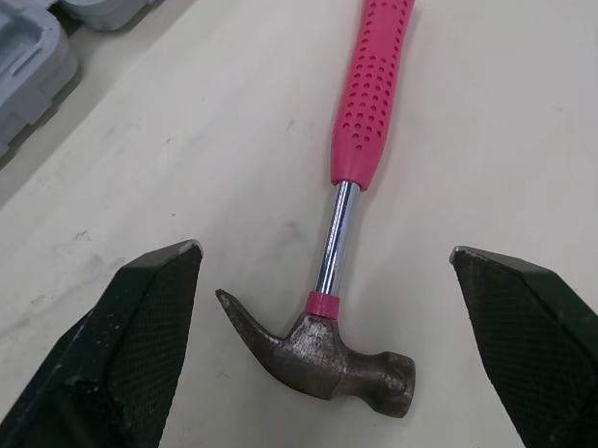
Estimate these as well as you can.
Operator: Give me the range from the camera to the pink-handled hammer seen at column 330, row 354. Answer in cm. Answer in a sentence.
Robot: The pink-handled hammer seen at column 330, row 354 appears at a camera distance of 12.7 cm.
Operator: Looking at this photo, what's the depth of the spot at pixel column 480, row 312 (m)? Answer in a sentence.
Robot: The spot at pixel column 480, row 312 is at a depth of 0.087 m.
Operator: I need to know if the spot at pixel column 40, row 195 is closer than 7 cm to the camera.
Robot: Nope.
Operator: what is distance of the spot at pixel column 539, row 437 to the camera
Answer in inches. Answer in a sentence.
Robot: In this image, the depth of the spot at pixel column 539, row 437 is roughly 2.6 in.
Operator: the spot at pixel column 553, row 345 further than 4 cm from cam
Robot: Yep.
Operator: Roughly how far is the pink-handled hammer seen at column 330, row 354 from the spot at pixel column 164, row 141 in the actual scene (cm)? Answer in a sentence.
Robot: A string stretched from the pink-handled hammer seen at column 330, row 354 to the spot at pixel column 164, row 141 would measure 11.0 cm.
